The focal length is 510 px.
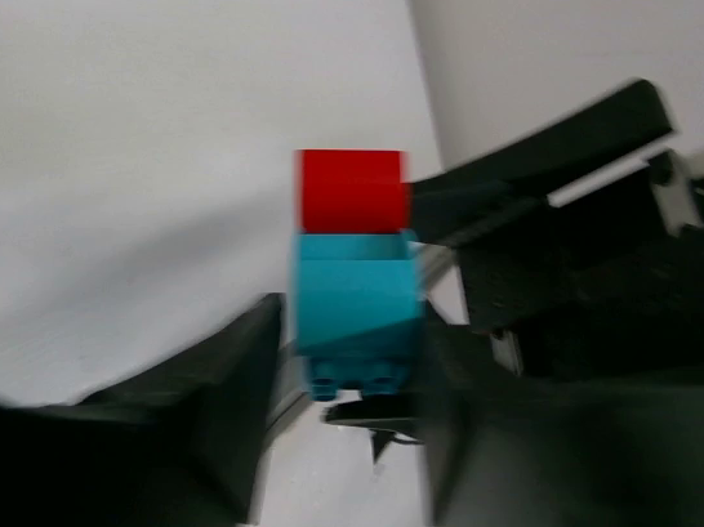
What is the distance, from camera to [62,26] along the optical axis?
12.39 inches

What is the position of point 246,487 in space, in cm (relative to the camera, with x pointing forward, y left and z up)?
(12.0, 2.5, -5.3)

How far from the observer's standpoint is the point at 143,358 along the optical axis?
0.347 metres

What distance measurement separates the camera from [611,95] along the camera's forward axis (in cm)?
16.0

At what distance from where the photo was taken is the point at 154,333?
1.164 ft

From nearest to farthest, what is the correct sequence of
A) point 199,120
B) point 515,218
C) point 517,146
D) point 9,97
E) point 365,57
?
point 517,146
point 515,218
point 9,97
point 199,120
point 365,57

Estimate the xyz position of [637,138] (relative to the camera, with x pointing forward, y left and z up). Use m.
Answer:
(0.153, -0.088, 0.039)

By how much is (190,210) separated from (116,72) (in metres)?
0.107

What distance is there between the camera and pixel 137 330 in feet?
1.132

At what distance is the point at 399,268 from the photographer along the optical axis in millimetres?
133

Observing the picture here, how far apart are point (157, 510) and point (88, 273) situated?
28.8 cm

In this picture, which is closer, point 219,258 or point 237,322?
point 237,322

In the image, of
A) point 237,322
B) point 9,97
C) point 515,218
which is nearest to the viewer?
point 237,322

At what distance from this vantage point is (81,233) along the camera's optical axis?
318 mm

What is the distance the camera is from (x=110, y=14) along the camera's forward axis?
0.341 meters

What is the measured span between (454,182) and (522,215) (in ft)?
0.138

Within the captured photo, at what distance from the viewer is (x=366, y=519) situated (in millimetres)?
549

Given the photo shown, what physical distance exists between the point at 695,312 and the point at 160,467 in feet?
0.494

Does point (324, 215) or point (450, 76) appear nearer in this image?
point (324, 215)

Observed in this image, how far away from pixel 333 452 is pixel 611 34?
61.8 centimetres

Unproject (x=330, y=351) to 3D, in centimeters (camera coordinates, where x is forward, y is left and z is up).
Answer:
(13.2, 0.5, -2.3)

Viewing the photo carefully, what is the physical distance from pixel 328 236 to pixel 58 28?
28.0cm

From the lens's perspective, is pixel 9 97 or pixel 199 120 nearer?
pixel 9 97
